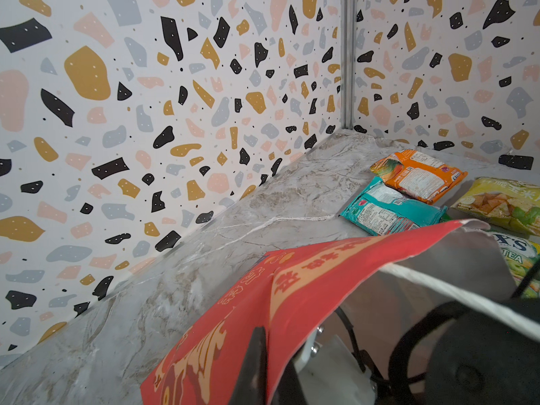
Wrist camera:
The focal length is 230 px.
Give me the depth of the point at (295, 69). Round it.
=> 58 cm.
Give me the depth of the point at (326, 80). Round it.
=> 67 cm.
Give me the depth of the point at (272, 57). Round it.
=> 53 cm.
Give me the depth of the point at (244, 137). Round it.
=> 56 cm.
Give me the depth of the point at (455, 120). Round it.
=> 55 cm.
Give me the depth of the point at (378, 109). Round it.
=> 67 cm.
